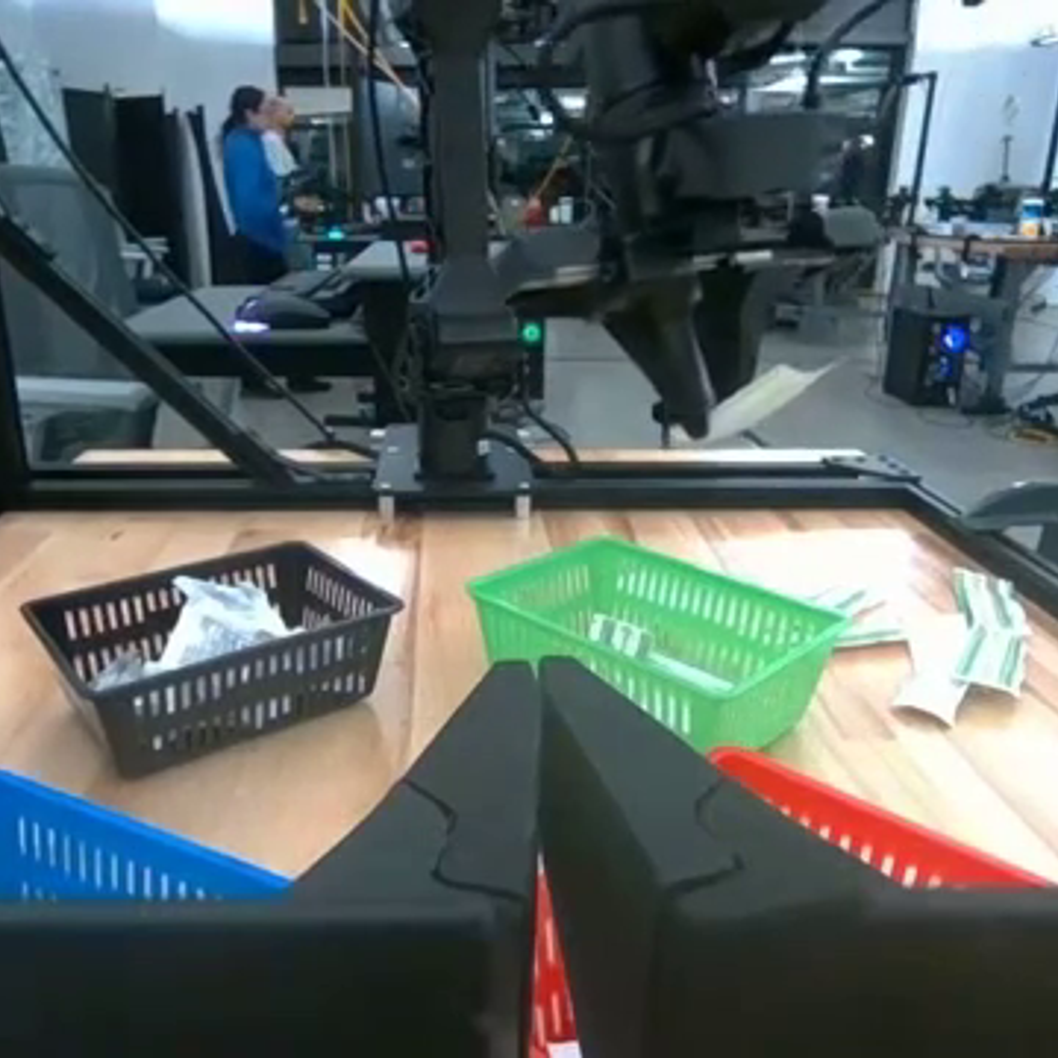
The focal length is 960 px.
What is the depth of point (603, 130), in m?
0.425
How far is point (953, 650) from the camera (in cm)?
52.9
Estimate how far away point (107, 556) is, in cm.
67.6
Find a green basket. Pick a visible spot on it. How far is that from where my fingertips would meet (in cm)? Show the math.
Where the fingertips would meet: pixel (549, 696), depth ≈ 10.9 cm
Green basket: pixel (756, 636), depth ≈ 47.7 cm
Forward = object depth - fingertip depth = 47.7 - 10.9 = 36.8 cm
Right of the fingertips ≈ 14.0 cm
Down from the fingertips ≈ 3.3 cm
Distance = √(forward² + right² + down²) = √(36.8² + 14.0² + 3.3²) = 39.5 cm
